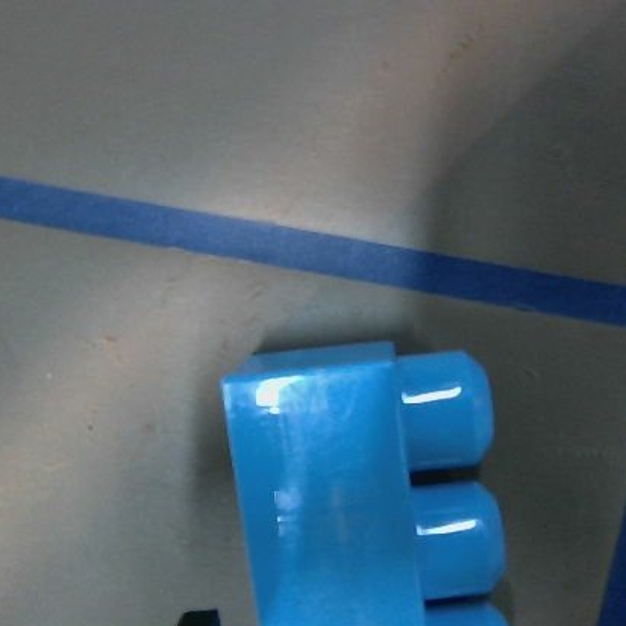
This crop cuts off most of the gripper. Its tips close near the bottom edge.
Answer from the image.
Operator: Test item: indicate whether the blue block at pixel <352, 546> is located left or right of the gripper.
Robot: Left
